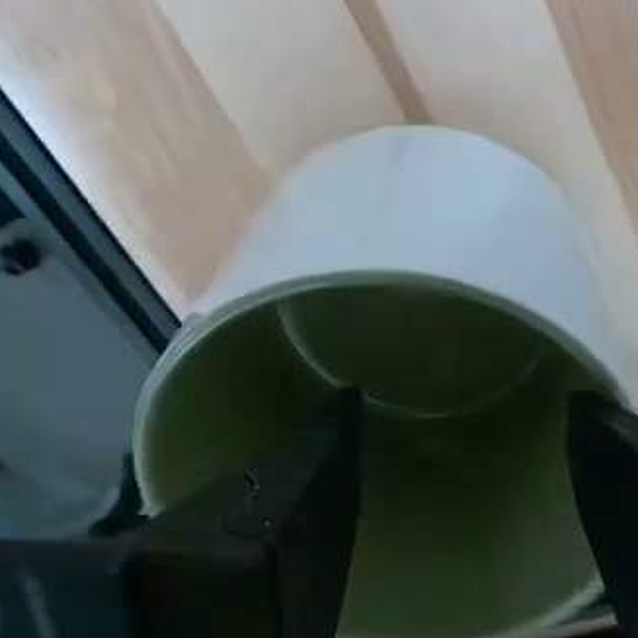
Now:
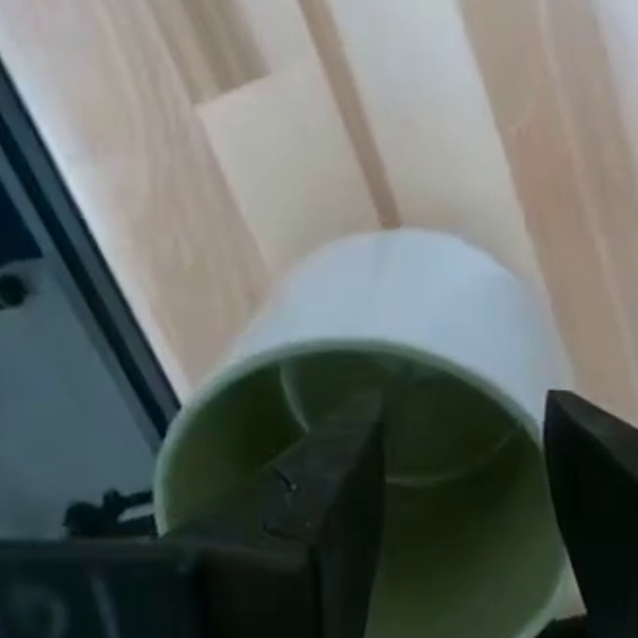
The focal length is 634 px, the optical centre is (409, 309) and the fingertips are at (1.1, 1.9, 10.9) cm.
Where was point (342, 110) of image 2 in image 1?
out of view
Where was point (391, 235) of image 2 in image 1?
[399, 132]
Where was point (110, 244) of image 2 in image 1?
[81, 171]
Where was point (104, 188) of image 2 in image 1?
[55, 97]
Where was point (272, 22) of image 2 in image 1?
out of view
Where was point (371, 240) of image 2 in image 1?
[375, 142]
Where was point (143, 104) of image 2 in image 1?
out of view
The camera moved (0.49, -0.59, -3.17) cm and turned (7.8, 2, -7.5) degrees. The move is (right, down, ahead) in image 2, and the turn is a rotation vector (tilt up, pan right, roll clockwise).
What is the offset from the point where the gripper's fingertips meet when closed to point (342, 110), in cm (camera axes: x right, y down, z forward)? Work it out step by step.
Same point in image 1: out of view, so can't triangulate
Depth by eye ≈ 19.6 cm
Right of the camera = (x - centre x) × depth / focal length = (342 - 409) × 19.6 / 634 = -2.1 cm
Down from the camera = (y - centre y) × depth / focal length = (110 - 309) × 19.6 / 634 = -6.2 cm
Offset = (right, down, depth) - fingertips = (-2.1, -6.2, 19.6) - (1.1, 1.9, 10.9) = (-3.2, -8.1, 8.7) cm
Between the fingers? no
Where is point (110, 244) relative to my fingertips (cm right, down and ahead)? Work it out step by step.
Same point in image 1: (81, 171)
Lens distortion: small
Without the rotation = (81, 171) rotated by (-7.8, -2, 7.5) degrees = (76, 215)
Shift in x = 76 - 110 = -34 px
Pixels from centre = 76 - 409 = -333 px
Depth = (focal length × move right - pixels from centre × move ahead) / shift = (634 × 0.49 - (-333) × (-3.17)) / (-34) = (310.66 - 1055.61) / (-34) = -744.95 / (-34) = 21.9 cm
Right of the camera = (x - centre x) × depth / focal length = (110 - 409) × 21.9 / 634 = -10.3 cm
Down from the camera = (y - centre y) × depth / focal length = (244 - 309) × 21.9 / 634 = -2.2 cm
Offset = (right, down, depth) - fingertips = (-10.3, -2.2, 21.9) - (1.1, 1.9, 10.9) = (-11.4, -4.1, 11.0) cm
Between the fingers? no
